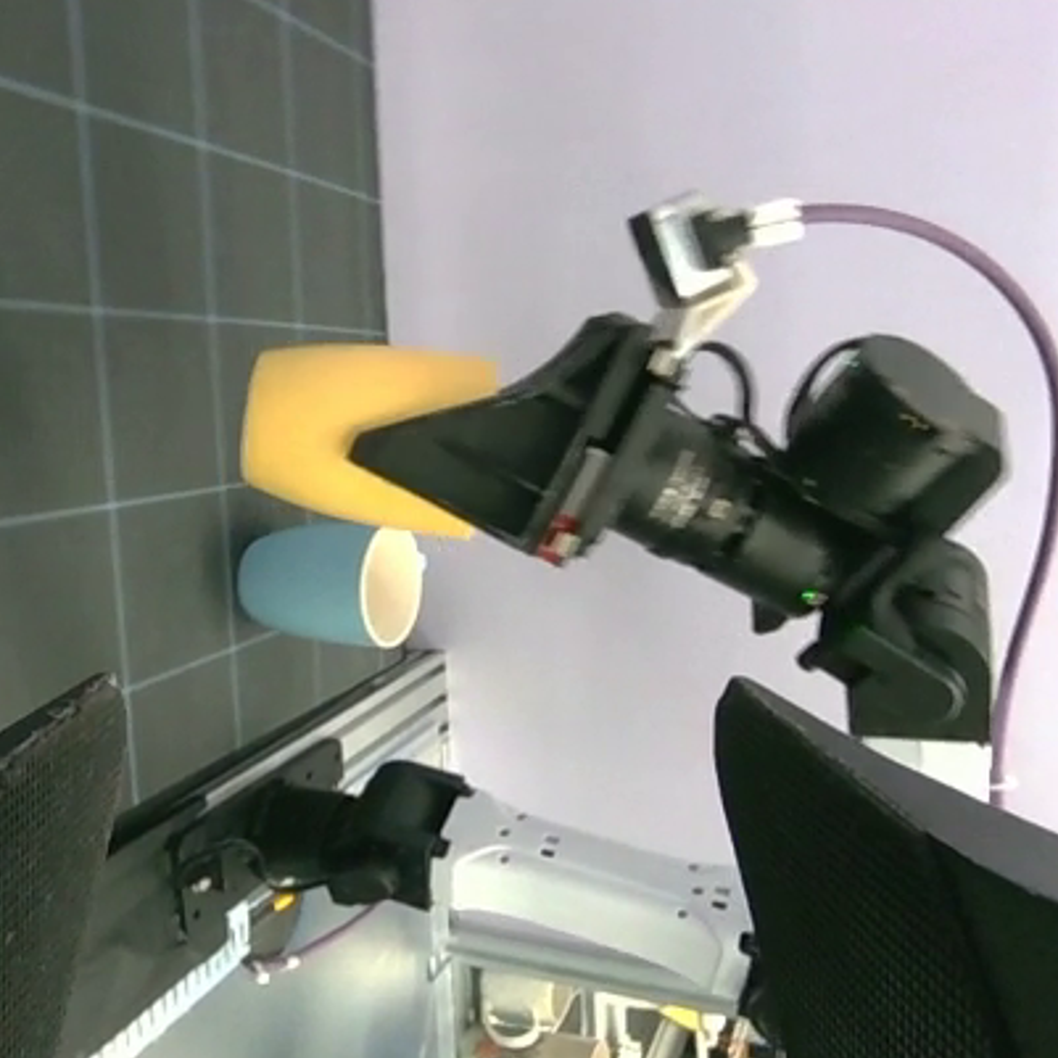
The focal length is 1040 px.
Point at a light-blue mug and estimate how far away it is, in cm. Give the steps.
Location: (328, 579)
Opposite edges: (238, 569), (421, 592)
Size in pixels = √((421 − 238)² + (592 − 569)²) = 184 px
Actual size ≈ 12.4 cm
Distance from the camera = focal length × actual size / size in pixels = 1040 × 12.4 / 184 = 70.1 cm
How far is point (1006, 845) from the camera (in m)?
0.082
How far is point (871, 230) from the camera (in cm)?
77.0
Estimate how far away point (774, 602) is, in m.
0.438
